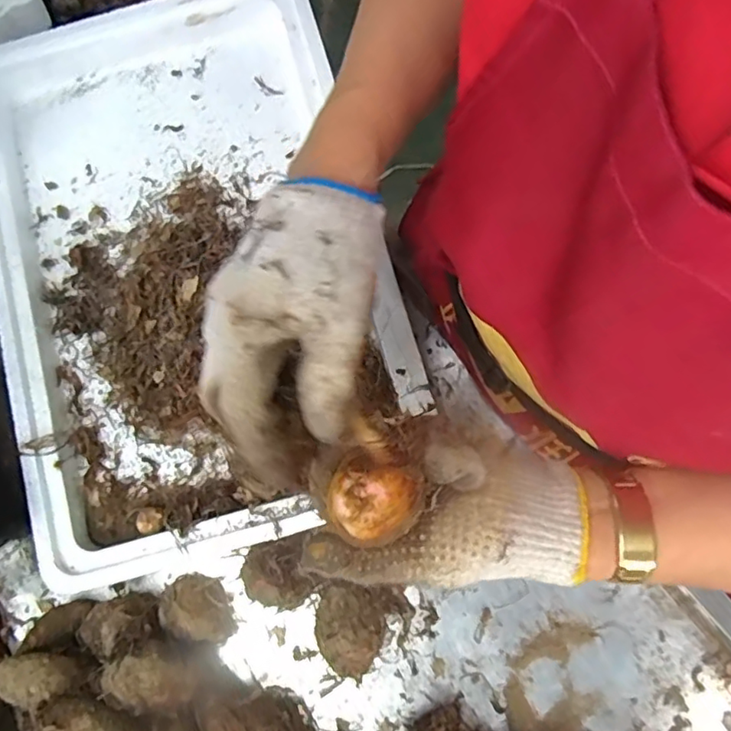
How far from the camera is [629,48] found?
0.634 ft

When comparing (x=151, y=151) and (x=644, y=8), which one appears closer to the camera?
(x=644, y=8)

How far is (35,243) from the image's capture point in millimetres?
460

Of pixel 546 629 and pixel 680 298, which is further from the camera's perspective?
pixel 546 629

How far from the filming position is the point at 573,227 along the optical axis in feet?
0.777

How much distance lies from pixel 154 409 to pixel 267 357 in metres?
0.218

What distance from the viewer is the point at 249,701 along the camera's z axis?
1.252ft

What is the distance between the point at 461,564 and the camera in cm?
26.7

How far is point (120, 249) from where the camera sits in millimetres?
459

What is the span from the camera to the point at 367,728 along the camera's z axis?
405mm

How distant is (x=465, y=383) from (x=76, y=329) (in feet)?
1.020

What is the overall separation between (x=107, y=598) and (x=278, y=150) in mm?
375

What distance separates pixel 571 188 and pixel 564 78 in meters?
0.040

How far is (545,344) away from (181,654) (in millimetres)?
301

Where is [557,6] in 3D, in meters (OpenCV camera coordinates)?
(0.067, -0.125, 0.208)

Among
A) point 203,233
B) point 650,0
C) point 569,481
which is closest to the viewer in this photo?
point 650,0

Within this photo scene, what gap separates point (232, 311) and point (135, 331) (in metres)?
0.226

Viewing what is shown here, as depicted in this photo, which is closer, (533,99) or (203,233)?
(533,99)

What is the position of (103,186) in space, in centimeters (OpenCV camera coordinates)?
(-21.9, -14.9, 47.0)

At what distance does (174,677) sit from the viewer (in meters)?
0.357

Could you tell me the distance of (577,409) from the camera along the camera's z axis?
292 mm

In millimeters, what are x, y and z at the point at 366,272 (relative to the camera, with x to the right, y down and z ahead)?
(0, -41, 258)

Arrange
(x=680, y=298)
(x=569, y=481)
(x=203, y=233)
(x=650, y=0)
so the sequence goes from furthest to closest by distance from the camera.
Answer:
(x=203, y=233), (x=569, y=481), (x=680, y=298), (x=650, y=0)
